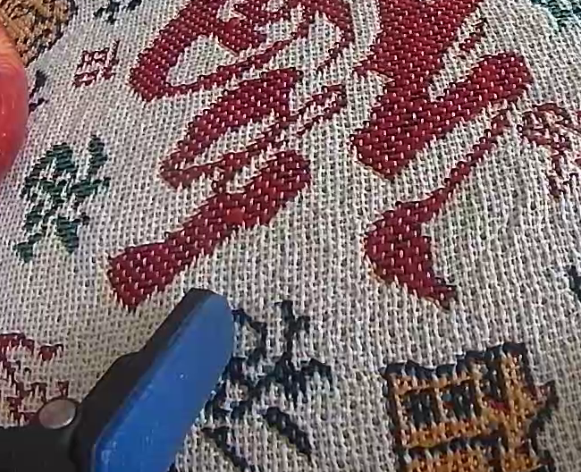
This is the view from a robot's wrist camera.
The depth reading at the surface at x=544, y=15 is 14.2 centimetres.
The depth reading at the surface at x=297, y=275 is 12.6 centimetres.
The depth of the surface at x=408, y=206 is 12.7 centimetres.
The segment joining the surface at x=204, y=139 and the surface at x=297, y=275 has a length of 5.1 centimetres.
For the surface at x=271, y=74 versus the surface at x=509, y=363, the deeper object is the surface at x=271, y=74.
